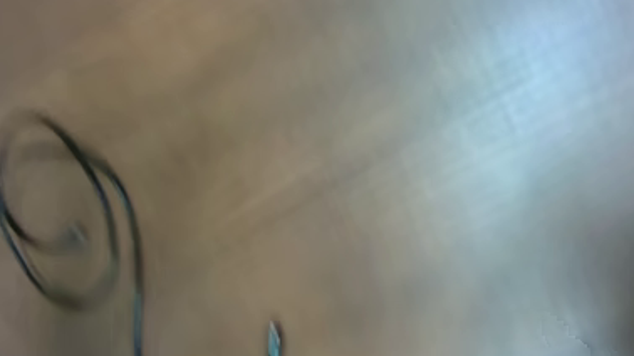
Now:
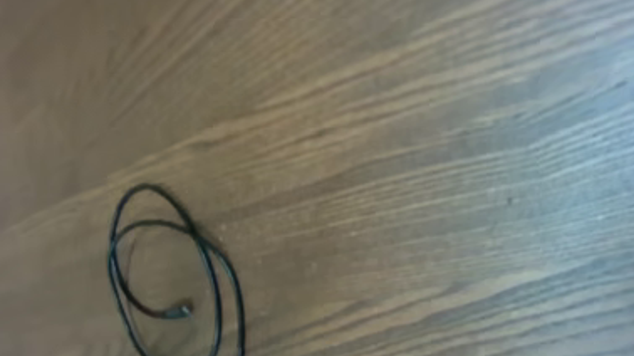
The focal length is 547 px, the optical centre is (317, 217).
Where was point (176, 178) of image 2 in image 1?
[56, 101]
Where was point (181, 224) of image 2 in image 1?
[67, 152]
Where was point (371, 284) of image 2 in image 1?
[253, 173]
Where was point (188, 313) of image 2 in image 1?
[82, 238]
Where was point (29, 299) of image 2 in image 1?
out of view
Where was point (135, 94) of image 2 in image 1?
[4, 27]
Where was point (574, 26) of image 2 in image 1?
out of view
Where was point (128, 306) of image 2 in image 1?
[22, 247]
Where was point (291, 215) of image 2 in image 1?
[172, 121]
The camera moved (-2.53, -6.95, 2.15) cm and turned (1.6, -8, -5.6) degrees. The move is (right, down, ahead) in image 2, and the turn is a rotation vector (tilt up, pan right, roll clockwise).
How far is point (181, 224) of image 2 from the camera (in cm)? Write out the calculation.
Same point in image 1: (67, 152)
Lens distortion: small
Corrected for the turn = (67, 152) rotated by (-1.6, 8, 5.6) degrees = (161, 151)
Shift in y = 151 − 224 = -73 px
Pixels from centre = 151 − 217 = -66 px
Depth = (focal length × move down − pixels from centre × move ahead) / shift = (547 × (-6.95) − (-66) × 2.15) / (-73) = (-3801.65 − (-141.9)) / (-73) = -3659.75 / (-73) = 50.1 cm
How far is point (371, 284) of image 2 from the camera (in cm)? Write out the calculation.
Same point in image 1: (253, 173)
Lens distortion: small
Corrected for the turn = (253, 173) rotated by (-1.6, 8, 5.6) degrees = (333, 186)
Shift in y = 186 − 284 = -98 px
Pixels from centre = 186 − 217 = -31 px
Depth = (focal length × move down − pixels from centre × move ahead) / shift = (547 × (-6.95) − (-31) × 2.15) / (-98) = (-3801.65 − (-66.65)) / (-98) = -3735 / (-98) = 38.1 cm
